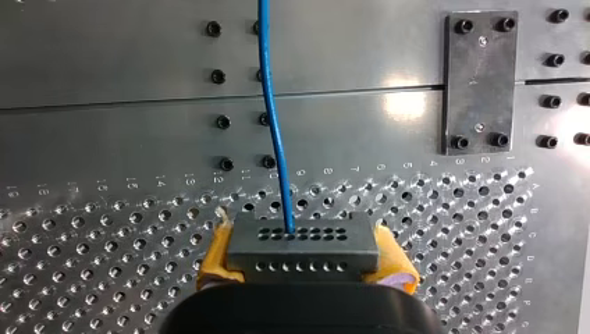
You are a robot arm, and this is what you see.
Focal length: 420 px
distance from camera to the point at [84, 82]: 28 cm
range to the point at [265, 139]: 30 cm
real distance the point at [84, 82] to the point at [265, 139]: 12 cm
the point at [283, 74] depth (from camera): 29 cm
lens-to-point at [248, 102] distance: 29 cm
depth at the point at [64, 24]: 27 cm
